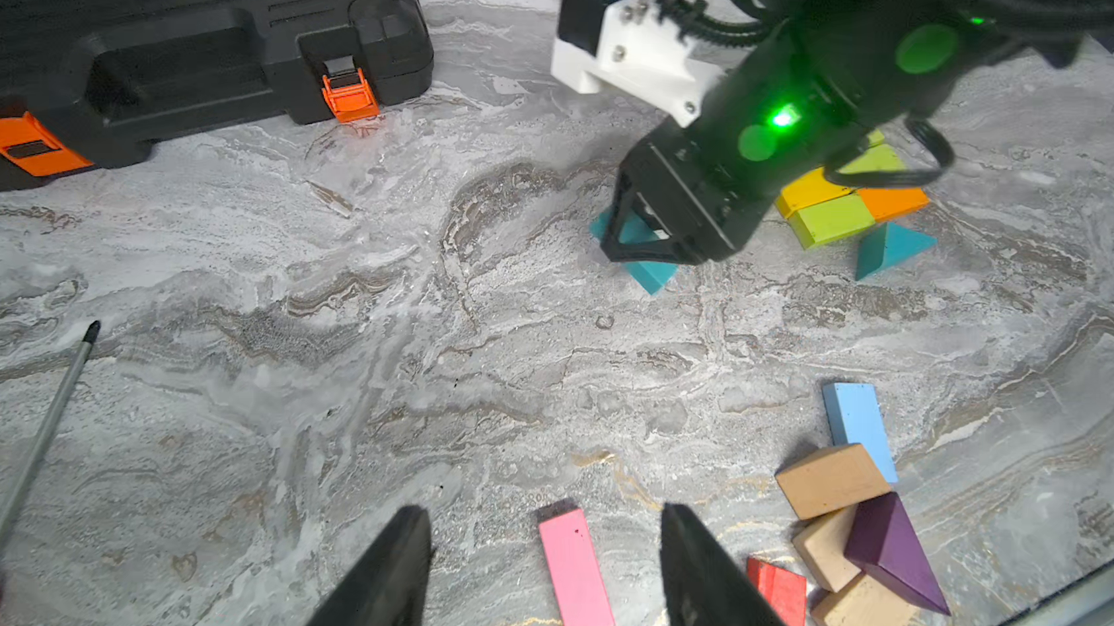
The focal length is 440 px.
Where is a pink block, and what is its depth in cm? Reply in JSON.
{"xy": [574, 574], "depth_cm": 26.3}
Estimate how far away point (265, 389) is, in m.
0.308
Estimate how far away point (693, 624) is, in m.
0.080
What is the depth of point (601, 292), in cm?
34.6
